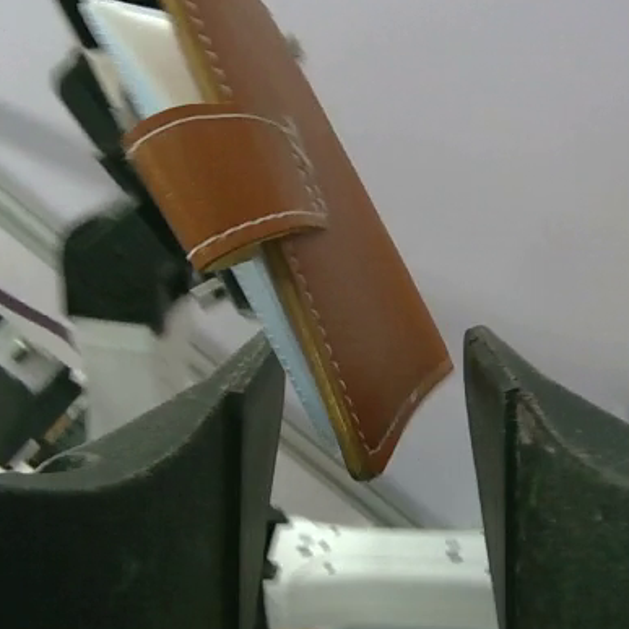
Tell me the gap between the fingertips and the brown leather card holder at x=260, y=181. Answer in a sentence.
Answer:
It's 47 millimetres.
